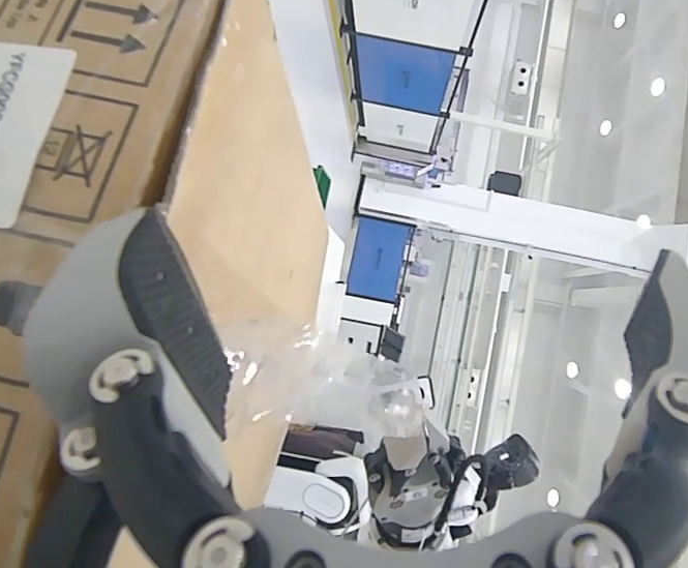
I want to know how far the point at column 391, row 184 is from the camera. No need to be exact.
It's about 6.4 meters away.

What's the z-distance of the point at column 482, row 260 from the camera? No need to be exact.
Around 6.8 meters.

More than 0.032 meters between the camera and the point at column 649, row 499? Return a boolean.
true

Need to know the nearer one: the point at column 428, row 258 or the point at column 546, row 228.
The point at column 546, row 228 is nearer the lens.

